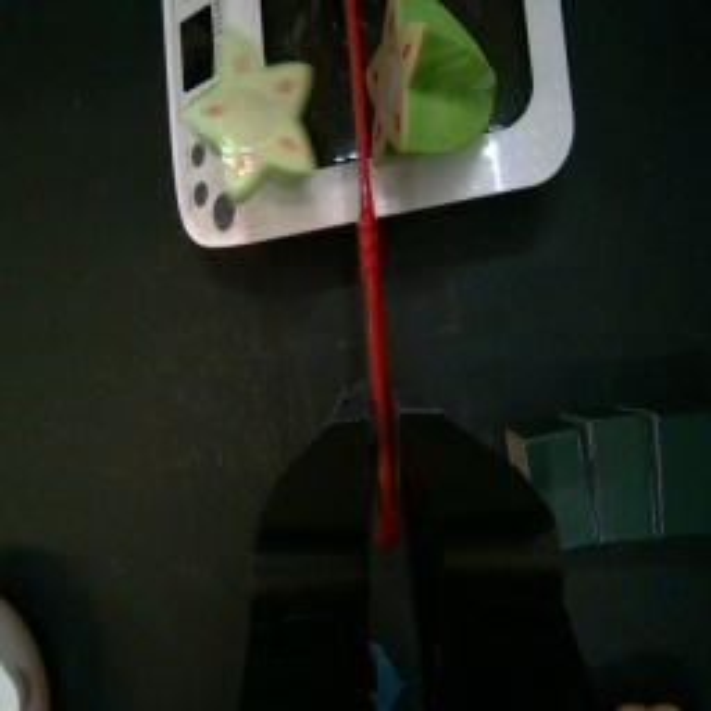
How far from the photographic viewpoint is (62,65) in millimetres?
252

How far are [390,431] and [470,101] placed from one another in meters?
0.096

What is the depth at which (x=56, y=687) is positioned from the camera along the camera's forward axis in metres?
0.237

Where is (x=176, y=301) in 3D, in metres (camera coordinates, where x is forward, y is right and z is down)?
(0.236, -0.097, -0.026)

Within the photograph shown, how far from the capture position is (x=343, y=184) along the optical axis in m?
0.191

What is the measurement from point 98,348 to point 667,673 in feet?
1.012

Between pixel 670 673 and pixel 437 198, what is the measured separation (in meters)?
0.191

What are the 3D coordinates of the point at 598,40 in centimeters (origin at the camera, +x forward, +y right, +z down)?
(21.0, 11.7, -11.8)

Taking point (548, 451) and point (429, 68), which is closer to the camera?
point (429, 68)

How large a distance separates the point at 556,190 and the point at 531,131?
1.38 inches

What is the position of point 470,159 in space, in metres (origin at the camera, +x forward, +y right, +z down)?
(0.188, 0.049, -0.066)

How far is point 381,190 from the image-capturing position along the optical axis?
0.627 ft

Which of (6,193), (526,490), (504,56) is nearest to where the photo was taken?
(526,490)

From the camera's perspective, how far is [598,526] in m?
0.168

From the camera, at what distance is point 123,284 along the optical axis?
241mm

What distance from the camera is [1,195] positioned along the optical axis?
0.254 m

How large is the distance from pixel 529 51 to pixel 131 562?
27.1 centimetres

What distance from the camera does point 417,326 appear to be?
0.711 ft

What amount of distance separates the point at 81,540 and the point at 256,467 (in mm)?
105

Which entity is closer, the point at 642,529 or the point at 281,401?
the point at 642,529

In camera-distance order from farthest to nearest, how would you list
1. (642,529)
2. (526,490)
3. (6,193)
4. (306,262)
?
(6,193) → (306,262) → (642,529) → (526,490)

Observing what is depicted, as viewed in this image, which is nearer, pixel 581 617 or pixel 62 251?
pixel 581 617

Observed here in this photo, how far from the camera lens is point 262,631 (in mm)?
69
